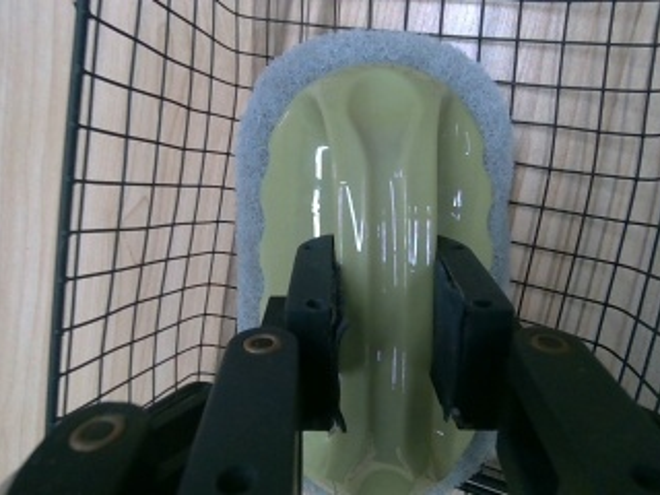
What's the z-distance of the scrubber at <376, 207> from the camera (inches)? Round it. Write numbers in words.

Four inches

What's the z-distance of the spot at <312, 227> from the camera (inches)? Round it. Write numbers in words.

Four inches

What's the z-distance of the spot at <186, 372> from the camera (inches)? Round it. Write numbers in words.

Eight inches

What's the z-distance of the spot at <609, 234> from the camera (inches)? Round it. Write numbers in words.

Six inches

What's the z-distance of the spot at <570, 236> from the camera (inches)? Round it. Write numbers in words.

Six inches

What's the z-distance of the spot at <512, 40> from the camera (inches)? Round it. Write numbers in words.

Six inches

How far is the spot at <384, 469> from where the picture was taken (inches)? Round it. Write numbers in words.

Four inches

